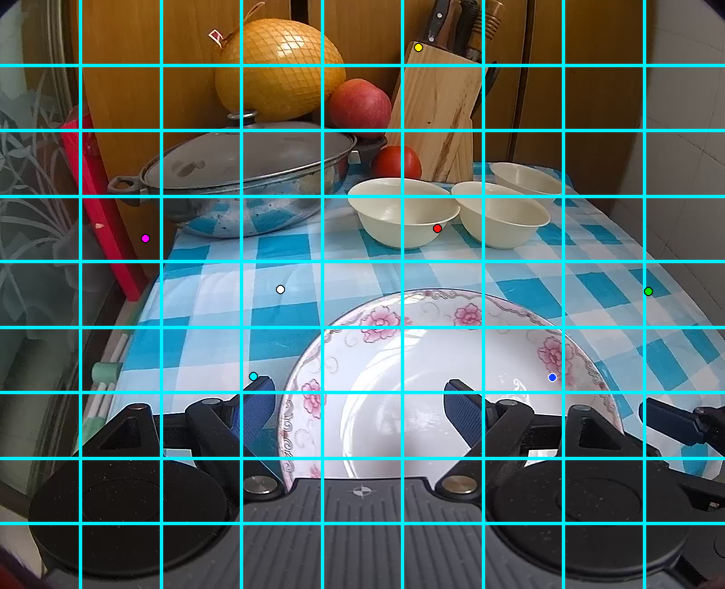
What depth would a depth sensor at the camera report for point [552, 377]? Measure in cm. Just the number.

18.2

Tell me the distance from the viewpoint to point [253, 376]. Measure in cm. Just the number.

22.6

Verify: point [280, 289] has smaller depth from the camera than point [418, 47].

Yes

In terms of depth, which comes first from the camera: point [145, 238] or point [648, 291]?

point [648, 291]

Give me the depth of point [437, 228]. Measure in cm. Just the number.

31.1

